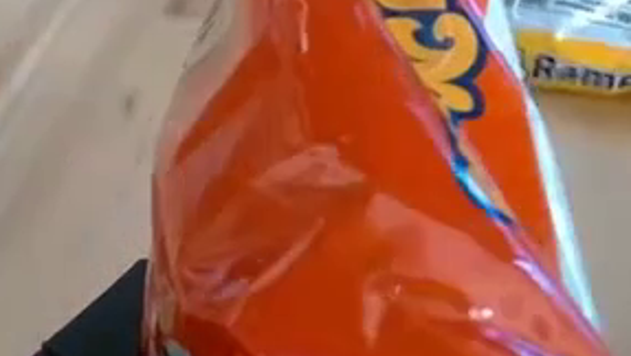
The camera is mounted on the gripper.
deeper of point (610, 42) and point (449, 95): point (610, 42)
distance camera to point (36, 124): 236 mm
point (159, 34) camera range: 269 mm
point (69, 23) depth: 274 mm
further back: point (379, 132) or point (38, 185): point (38, 185)
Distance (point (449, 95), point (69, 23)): 240 mm
